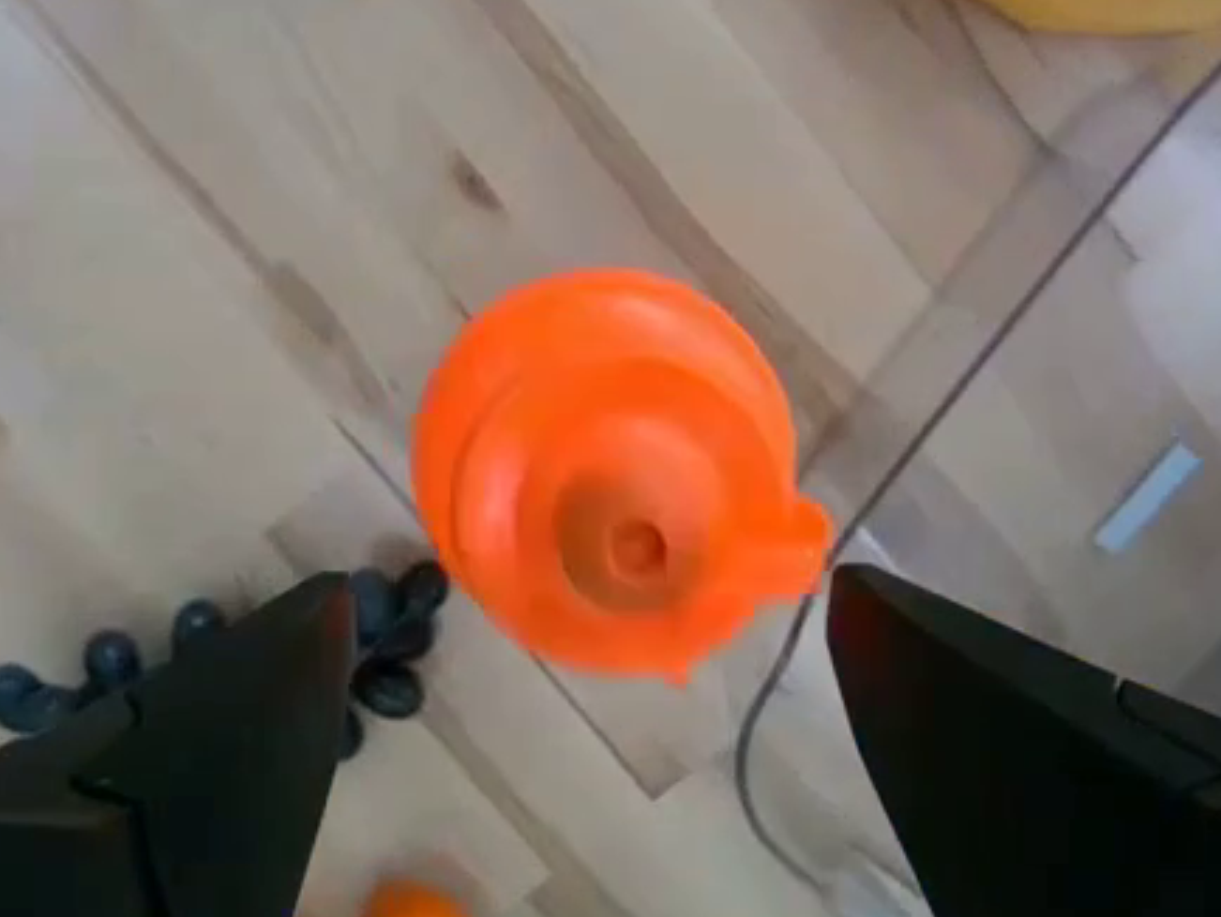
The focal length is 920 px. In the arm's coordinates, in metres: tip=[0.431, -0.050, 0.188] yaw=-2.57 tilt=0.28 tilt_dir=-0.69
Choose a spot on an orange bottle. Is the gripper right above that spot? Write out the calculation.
Orange bottle: at (600, 471)
Spot straight below the gripper: (613, 605)
Offset right in the picture ≈ -0.002 m
Offset up in the picture ≈ 0.017 m
Picture right, in the arm's axes = (cos(yaw), sin(yaw)) = (cos(-2.57), sin(-2.57)) = (-0.841, -0.541)
Picture up, in the arm's axes = (-sin(yaw), cos(yaw)) = (0.541, -0.841)
Move = offset right × picture right + offset up × picture up = -0.002 × (-0.841, -0.541) + 0.017 × (0.541, -0.841) = (0.011, -0.013) m
Target = tip + move = (0.431, -0.050) + (0.011, -0.013) = (0.442, -0.063) m
Length of the move = √(0.011² + (-0.013)²) = 0.017 m
Lined up (within 0.02 m)? 0.017 < 0.02, so yes
